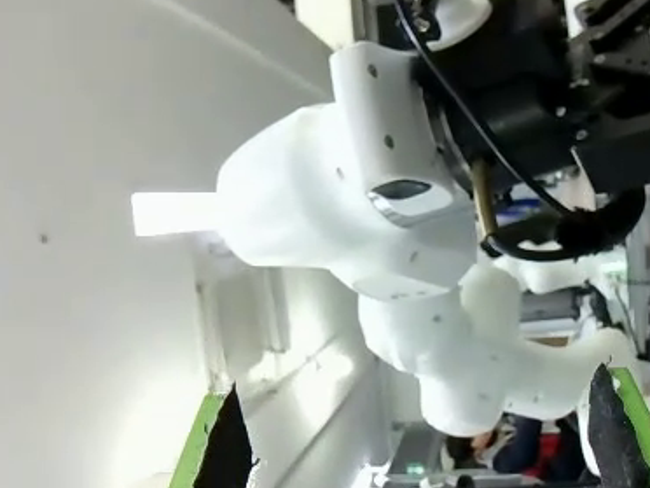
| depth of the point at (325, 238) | 0.4 m |
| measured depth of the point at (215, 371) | 3.0 m |
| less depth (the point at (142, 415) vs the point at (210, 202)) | the point at (142, 415) |
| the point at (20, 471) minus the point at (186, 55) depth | -1.3 m |
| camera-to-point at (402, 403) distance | 5.9 m |
